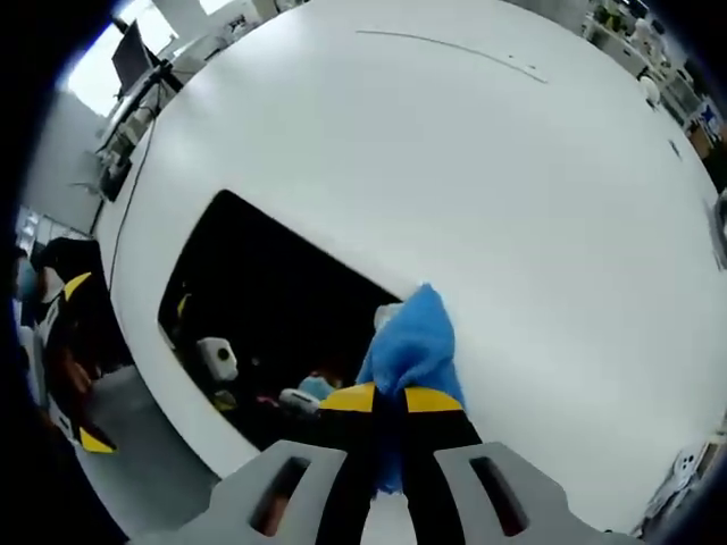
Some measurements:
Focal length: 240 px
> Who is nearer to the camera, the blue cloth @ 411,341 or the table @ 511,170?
The blue cloth
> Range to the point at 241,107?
21.1 centimetres
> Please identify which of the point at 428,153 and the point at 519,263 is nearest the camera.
The point at 519,263
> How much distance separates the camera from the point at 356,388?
9.4 centimetres
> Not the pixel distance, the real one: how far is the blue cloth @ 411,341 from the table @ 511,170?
15.1 centimetres
